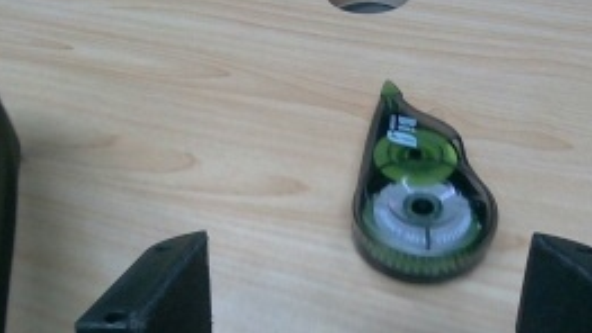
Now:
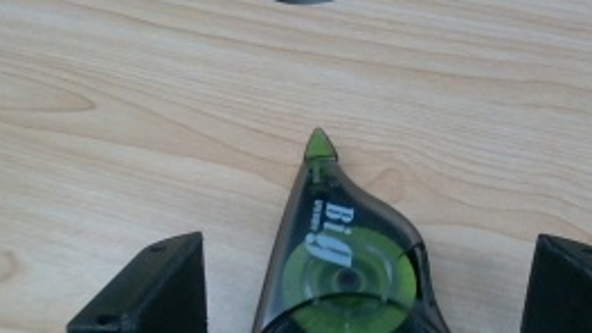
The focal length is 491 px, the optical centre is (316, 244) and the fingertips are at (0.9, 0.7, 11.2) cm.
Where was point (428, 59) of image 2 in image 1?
[458, 46]
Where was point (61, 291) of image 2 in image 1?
[227, 173]
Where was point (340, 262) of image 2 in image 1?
[410, 144]
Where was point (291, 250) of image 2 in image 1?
[378, 141]
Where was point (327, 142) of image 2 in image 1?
[394, 87]
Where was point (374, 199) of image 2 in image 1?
[428, 115]
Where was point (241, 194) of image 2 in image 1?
[337, 122]
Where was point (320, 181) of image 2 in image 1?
[393, 106]
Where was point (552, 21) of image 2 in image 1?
[546, 23]
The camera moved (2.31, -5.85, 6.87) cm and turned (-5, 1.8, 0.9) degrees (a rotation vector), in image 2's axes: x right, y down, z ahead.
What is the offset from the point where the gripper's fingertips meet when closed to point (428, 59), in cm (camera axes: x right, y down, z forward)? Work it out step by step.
Same point in image 1: (458, 46)
Lens distortion: small
With the camera's turn undone = (458, 46) rotated by (5, -1.8, -0.9) degrees = (443, -6)
Parallax in y = -6 − 59 = -65 px
Pixels from centre = -6 − 244 = -250 px
Depth = (focal length × move down − pixels from centre × move ahead) / parallax = (491 × (-5.85) − (-250) × 6.87) / (-65) = (-2872.35 − (-1717.5)) / (-65) = -1154.85 / (-65) = 17.8 cm
Right of the camera = (x − centre x) × depth / focal length = (428 − 316) × 17.8 / 491 = 4.1 cm
Down from the camera = (y − centre y) × depth / focal length = (59 − 244) × 17.8 / 491 = -6.7 cm
From the fingertips = (right, down, depth) − fingertips = (4.1, -6.7, 17.8) − (0.9, 0.7, 11.2) = (3.2, -7.4, 6.6) cm
Is that point where the fingertips would close? no
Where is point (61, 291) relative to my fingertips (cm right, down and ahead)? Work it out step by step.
Same point in image 1: (227, 173)
Lens distortion: small
With the camera's turn undone = (227, 173) rotated by (5, -1.8, -0.9) degrees = (208, 130)
Parallax in y = 130 − 291 = -161 px
Pixels from centre = 130 − 244 = -114 px
Depth = (focal length × move down − pixels from centre × move ahead) / parallax = (491 × (-5.85) − (-114) × 6.87) / (-161) = (-2872.35 − (-783.18)) / (-161) = -2089.17 / (-161) = 13.0 cm
Right of the camera = (x − centre x) × depth / focal length = (61 − 316) × 13.0 / 491 = -6.8 cm
Down from the camera = (y − centre y) × depth / focal length = (291 − 244) × 13.0 / 491 = 1.2 cm
From the fingertips = (right, down, depth) − fingertips = (-6.8, 1.2, 13.0) − (0.9, 0.7, 11.2) = (-7.7, 0.5, 1.8) cm
Is that point where the fingertips would close? no
